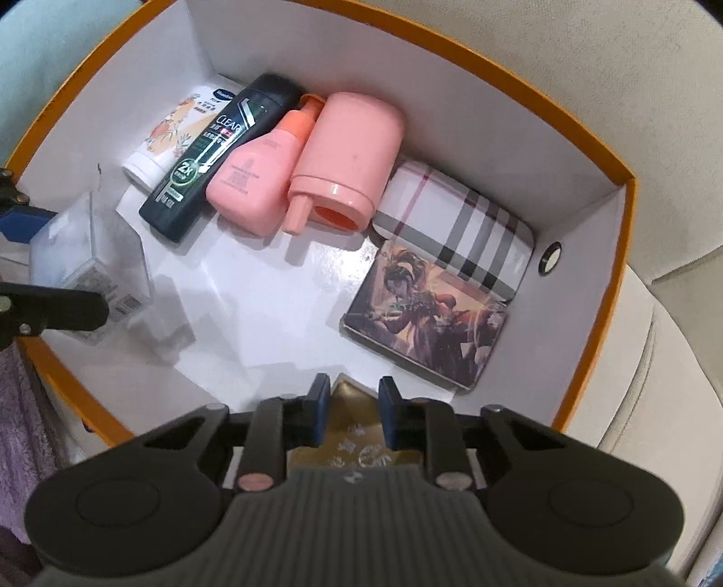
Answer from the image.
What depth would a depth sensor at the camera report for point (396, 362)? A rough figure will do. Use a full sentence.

Measured from the camera, point (396, 362) is 21 cm away.

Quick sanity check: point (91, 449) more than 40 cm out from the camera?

No.

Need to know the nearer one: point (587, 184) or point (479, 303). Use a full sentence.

For point (587, 184) versus point (479, 303), closer to the camera is point (587, 184).

